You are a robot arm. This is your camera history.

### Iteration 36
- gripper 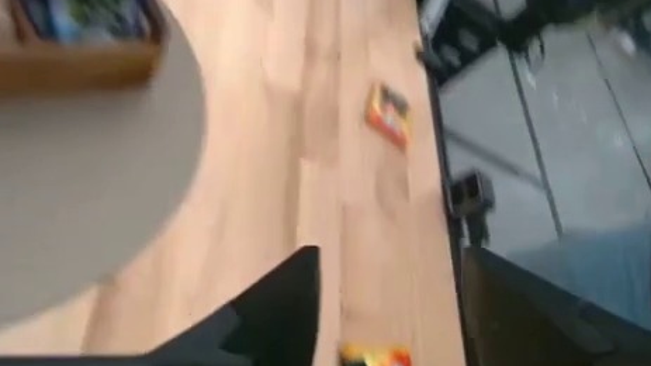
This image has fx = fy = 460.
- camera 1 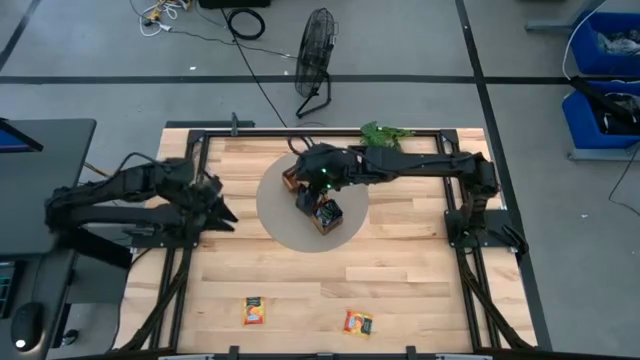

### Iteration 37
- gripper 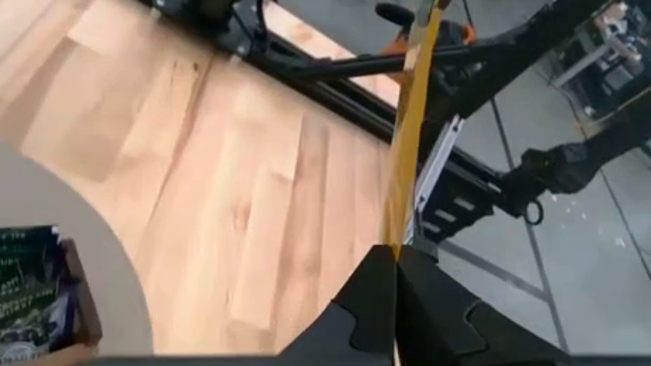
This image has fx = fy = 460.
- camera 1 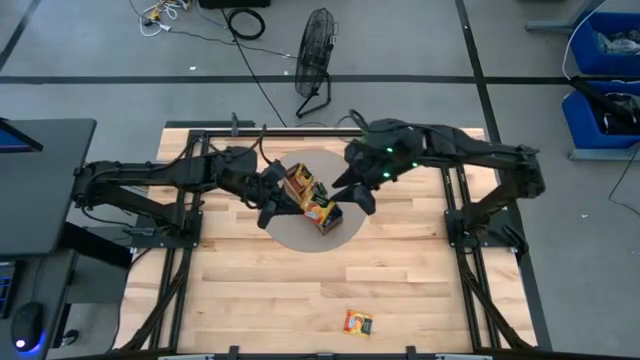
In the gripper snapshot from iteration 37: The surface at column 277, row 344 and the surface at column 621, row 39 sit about 5.323 metres from each other.
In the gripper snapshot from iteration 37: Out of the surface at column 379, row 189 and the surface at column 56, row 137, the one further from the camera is the surface at column 379, row 189.
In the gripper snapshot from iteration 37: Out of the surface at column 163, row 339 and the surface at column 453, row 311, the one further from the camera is the surface at column 163, row 339.
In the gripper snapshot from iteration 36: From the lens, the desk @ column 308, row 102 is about 0.480 metres away.
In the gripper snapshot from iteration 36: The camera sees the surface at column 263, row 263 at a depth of 0.363 metres.
